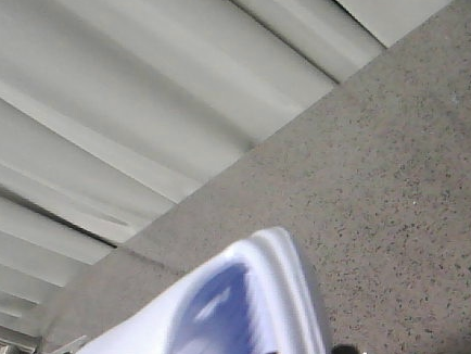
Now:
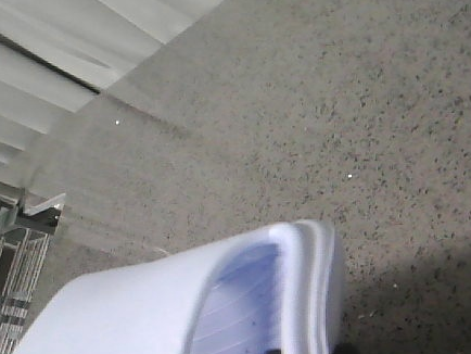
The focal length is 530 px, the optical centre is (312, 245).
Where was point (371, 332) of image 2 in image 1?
out of view
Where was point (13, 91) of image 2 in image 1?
[38, 251]
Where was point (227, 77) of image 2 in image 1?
[232, 225]
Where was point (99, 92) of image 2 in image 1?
[116, 246]
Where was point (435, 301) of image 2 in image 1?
out of view
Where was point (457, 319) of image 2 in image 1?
out of view
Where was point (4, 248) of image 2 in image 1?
out of view
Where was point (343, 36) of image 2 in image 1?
[322, 189]
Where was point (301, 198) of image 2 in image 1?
hidden
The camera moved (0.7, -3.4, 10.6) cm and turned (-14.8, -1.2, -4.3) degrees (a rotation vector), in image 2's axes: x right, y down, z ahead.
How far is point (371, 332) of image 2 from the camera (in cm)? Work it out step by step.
Same point in image 1: out of view, so can't triangulate
Depth by eye ≈ 29.0 cm
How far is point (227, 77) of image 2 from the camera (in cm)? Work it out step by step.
Same point in image 1: (232, 225)
Lens distortion: small
With the camera's turn undone = (232, 225) rotated by (14.8, 1.2, 4.3) degrees = (247, 78)
Parallax in x = 247 - 227 = 20 px
Pixels from centre = 247 - 312 = -65 px
Depth = (focal length * move right - pixels from centre * move ahead) / parallax = (530 * 0.7 - (-65) * 10.6) / 20 = (371 - (-689)) / 20 = 1060 / 20 = 53.0 cm
